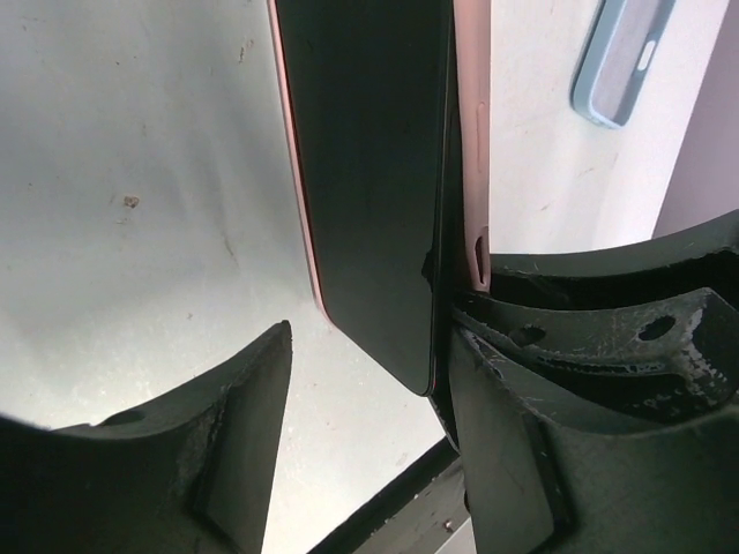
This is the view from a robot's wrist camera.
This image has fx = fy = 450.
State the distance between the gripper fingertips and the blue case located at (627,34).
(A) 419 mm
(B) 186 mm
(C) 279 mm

C

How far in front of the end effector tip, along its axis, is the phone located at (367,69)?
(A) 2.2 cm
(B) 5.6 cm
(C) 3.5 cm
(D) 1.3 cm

C

